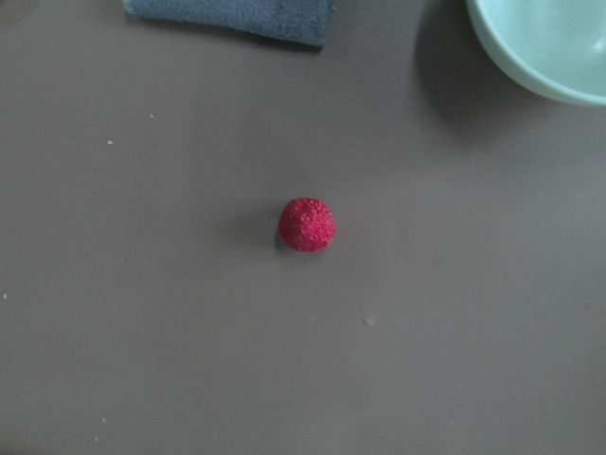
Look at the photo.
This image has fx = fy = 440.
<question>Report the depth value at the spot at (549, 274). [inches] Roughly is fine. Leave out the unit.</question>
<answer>10</answer>
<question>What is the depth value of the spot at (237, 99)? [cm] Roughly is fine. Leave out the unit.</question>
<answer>26</answer>
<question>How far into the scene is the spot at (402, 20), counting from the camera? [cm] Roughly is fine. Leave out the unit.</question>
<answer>25</answer>
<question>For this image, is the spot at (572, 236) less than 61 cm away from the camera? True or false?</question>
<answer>true</answer>
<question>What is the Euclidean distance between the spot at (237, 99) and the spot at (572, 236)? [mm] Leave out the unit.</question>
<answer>211</answer>
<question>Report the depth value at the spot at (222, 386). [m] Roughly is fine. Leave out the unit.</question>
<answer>0.27</answer>
